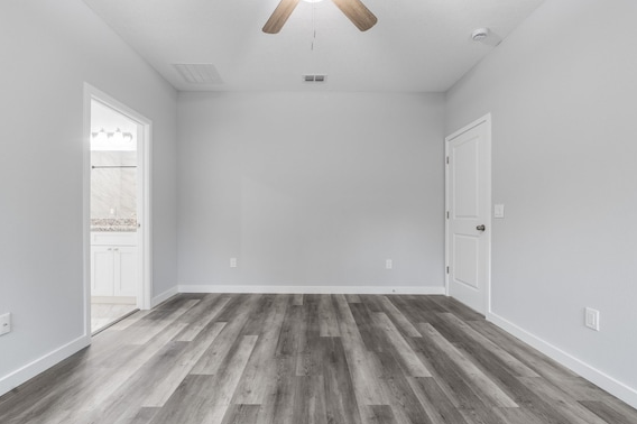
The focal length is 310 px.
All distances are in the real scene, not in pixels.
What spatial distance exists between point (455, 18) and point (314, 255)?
2.84 metres

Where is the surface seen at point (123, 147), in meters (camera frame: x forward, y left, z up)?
(4.05, 2.62, 0.87)

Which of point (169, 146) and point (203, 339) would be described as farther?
point (169, 146)

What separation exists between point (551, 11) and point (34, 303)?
13.4 ft

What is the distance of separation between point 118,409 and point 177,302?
6.66 ft

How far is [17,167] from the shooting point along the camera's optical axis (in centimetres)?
177

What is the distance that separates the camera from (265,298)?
369 centimetres

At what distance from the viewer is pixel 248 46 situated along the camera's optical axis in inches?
112

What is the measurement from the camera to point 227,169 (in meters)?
3.94

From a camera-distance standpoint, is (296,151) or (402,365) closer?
(402,365)

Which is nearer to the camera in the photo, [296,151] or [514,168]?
[514,168]

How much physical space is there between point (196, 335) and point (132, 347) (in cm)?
46

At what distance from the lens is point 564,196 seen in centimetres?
218

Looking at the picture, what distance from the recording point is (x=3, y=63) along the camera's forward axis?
5.59 ft

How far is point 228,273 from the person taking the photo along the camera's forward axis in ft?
12.9

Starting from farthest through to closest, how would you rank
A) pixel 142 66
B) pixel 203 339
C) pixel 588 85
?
pixel 142 66
pixel 203 339
pixel 588 85

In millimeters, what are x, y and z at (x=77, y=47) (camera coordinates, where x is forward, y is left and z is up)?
(2243, 1805, 1230)

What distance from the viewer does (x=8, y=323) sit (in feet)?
5.62

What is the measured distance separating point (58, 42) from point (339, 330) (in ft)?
10.00

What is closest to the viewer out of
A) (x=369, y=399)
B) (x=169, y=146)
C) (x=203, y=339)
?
(x=369, y=399)

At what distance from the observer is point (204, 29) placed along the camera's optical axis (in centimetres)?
260

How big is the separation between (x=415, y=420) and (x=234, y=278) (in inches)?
113

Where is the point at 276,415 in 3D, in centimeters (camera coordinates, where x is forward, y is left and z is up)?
(154, 21, -103)
